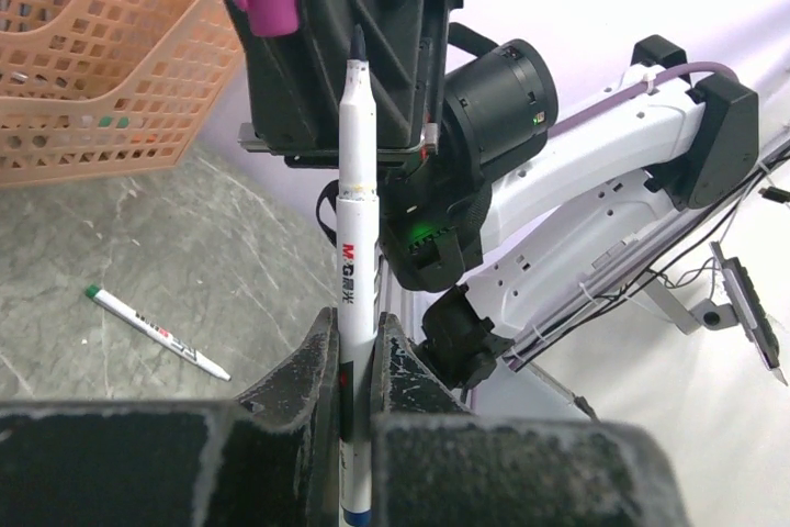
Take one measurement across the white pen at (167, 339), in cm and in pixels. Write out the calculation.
Real span: about 13.1 cm
Endpoints: (87, 288), (229, 380)
Span in pixels = sqrt((229 - 87)^2 + (380 - 288)^2) = 169 px
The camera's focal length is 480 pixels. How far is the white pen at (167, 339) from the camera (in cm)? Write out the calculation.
Depth = focal length * real span / span in pixels = 480 * 13.1 / 169 = 37.2 cm
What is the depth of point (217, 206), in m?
0.57
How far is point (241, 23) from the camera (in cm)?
12.4
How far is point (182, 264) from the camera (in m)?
0.46
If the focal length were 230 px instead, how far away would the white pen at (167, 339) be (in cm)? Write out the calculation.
Depth = focal length * real span / span in pixels = 230 * 13.1 / 169 = 17.8 cm
